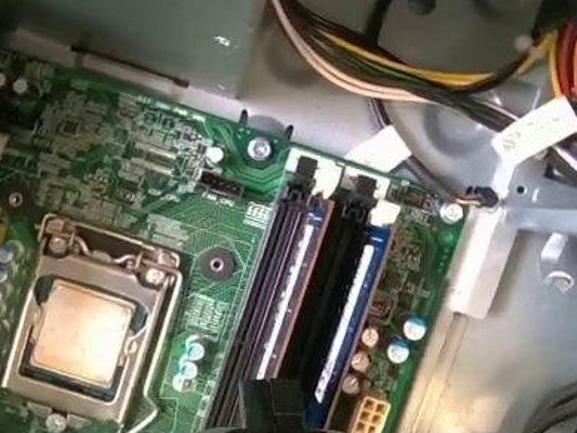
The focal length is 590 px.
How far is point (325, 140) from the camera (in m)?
0.21
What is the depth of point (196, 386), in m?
0.21
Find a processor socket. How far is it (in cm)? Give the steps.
Location: (106, 288)
Edge pixels: (66, 413), (118, 235)
Span in the image = sqrt((118 - 66)**2 + (413 - 235)**2) = 185 px
Physical span ~ 6.7 cm
Distance = focal length * physical span / span in the image = 590 * 6.7 / 185 = 21.4 cm
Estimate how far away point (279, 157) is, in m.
0.21
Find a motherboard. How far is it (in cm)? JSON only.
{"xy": [52, 261], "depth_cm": 20.5}
